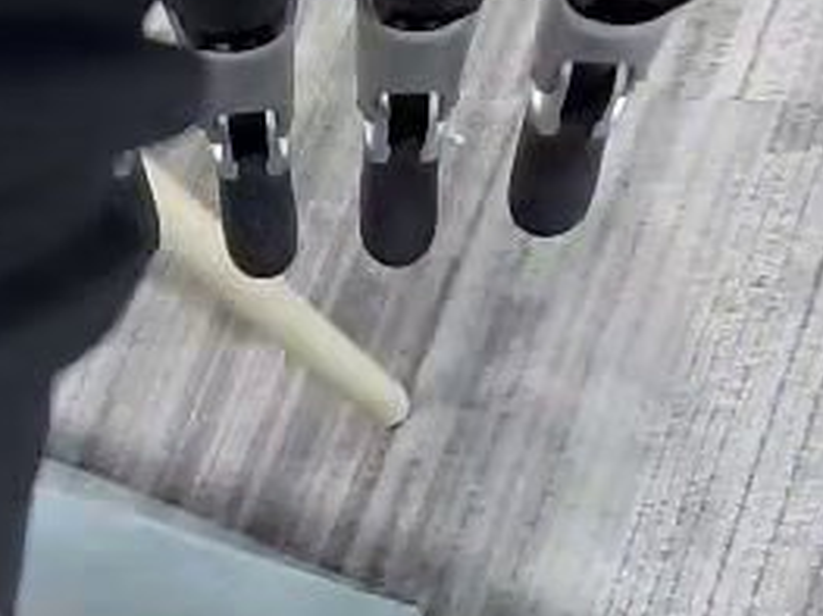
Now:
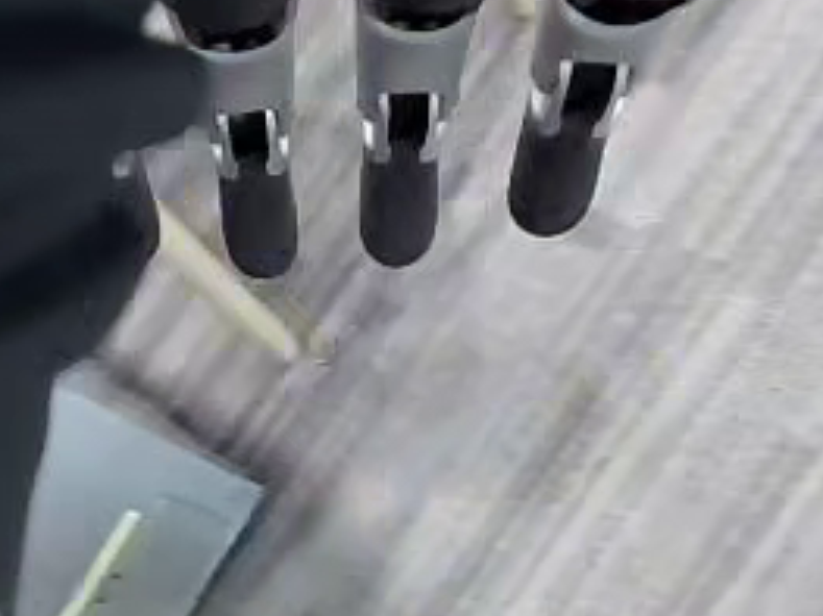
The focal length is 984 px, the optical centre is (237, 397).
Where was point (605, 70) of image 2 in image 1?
on the gripper
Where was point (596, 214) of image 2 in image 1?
[809, 101]
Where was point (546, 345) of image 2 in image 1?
[804, 297]
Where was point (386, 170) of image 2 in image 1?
on the gripper
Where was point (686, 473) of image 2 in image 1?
out of view
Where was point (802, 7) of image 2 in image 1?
out of view
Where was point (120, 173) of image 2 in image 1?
on the gripper
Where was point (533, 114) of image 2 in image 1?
on the gripper
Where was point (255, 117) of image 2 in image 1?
on the gripper
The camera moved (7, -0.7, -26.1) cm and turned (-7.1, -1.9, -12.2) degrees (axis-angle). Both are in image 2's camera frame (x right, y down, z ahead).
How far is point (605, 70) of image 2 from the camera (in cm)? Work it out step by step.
In image 1: it moves with the camera, so can't triangulate
Depth ≈ 14.0 cm
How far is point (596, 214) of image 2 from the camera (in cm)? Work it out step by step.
In image 1: (809, 101)
Lens distortion: small
Corrected for the turn = (809, 101) rotated by (7.1, 1.9, 12.2) degrees = (943, 97)
Parallax in x = 943 − 596 = 347 px
Pixels from centre = 943 − 237 = 706 px
Depth = (focal length × move right − pixels from centre × move ahead) / parallax = (984 × 7 − 706 × (-26.1)) / 347 = (6888 − (-18426.6)) / 347 = 25314.6 / 347 = 73.0 cm
